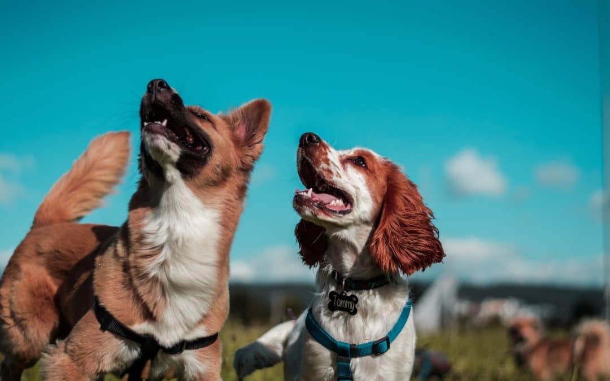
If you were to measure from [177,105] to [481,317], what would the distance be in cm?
2050

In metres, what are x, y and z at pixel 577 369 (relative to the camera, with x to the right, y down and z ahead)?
(2.87, 1.89, 5.97)

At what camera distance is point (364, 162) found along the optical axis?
15.4 ft

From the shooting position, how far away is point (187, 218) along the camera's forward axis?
422cm

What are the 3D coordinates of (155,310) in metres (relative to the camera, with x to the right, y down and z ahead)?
(-1.09, 0.87, 4.12)

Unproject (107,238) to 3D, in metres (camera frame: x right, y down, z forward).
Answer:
(-1.77, 0.43, 5.09)

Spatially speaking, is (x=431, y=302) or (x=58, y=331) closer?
(x=58, y=331)

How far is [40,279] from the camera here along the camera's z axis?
16.2 feet

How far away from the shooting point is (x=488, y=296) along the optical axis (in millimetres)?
37812

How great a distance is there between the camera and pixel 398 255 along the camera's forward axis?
4305mm

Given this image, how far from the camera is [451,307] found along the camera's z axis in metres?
20.0

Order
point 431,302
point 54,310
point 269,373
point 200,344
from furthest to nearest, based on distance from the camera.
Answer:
1. point 431,302
2. point 269,373
3. point 54,310
4. point 200,344

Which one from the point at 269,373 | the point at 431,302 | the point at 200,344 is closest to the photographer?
the point at 200,344

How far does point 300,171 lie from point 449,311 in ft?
55.1

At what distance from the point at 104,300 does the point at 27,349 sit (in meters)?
1.44

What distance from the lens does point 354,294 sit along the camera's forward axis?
4.37 meters

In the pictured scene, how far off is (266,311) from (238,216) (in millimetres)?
19118

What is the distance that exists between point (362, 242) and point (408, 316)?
67 cm

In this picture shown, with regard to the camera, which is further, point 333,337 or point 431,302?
point 431,302

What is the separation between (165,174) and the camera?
420 cm

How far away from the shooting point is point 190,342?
416 cm

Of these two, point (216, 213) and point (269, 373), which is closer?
point (216, 213)

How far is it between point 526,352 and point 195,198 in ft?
28.0
